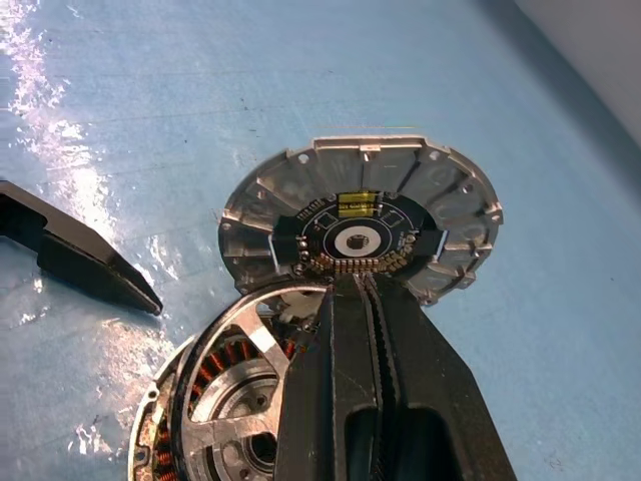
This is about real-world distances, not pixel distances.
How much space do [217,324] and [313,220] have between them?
0.049 meters

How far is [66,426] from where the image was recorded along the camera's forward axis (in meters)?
0.150

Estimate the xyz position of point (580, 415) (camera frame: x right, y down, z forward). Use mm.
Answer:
(163, 108, 242)

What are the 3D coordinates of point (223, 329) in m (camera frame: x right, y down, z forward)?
(-0.033, 0.031, 0.137)

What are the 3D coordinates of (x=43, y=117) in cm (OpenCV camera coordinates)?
(-14.1, -6.3, 19.9)

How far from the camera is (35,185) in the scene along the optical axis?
18.3 cm

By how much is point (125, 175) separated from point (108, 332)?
3.21 inches

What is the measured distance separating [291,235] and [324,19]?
28.2 cm

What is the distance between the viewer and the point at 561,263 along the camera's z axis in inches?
11.94

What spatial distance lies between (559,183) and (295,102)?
0.811 feet

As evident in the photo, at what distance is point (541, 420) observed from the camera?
0.231 metres

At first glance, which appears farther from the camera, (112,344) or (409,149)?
(112,344)

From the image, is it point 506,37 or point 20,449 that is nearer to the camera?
point 20,449

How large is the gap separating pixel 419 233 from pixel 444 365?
0.232ft

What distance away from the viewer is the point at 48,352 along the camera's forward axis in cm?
15.8

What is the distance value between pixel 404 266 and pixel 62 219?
13.7 cm

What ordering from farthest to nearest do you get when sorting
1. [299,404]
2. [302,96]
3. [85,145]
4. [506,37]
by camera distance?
1. [506,37]
2. [302,96]
3. [85,145]
4. [299,404]

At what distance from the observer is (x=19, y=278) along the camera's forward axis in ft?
0.539

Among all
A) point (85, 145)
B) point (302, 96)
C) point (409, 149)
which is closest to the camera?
point (409, 149)

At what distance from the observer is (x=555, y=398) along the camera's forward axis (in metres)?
0.242

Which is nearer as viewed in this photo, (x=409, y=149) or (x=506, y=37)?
(x=409, y=149)

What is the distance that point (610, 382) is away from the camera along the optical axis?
0.866 feet

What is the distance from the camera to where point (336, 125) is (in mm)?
283
